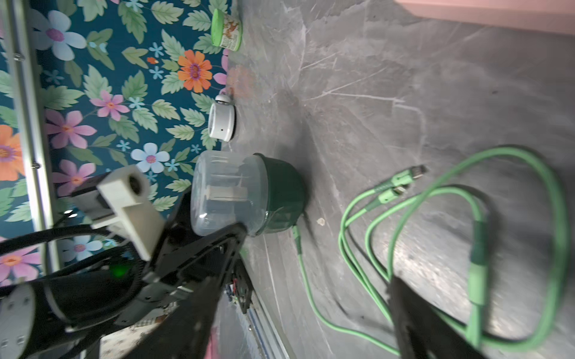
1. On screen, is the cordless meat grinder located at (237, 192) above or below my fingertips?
Above.
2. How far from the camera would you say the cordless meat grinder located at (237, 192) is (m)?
About 0.207 metres.
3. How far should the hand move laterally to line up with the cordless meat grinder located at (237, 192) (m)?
0.063 metres left.
